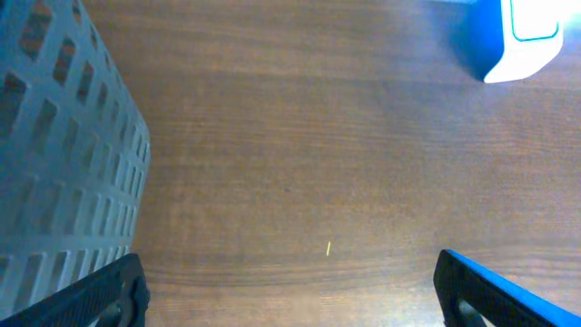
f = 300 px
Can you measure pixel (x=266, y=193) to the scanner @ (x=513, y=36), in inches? Straight line: 14.7 inches.
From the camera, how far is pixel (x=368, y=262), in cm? The camera is 35.1 centimetres from pixel (x=368, y=262).
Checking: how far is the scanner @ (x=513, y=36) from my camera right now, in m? The depth is 0.375 metres.
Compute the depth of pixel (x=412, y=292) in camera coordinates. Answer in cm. It's 34.6 centimetres away.
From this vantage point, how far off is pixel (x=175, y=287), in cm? I'd say 32.5 centimetres.
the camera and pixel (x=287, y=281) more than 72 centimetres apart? no
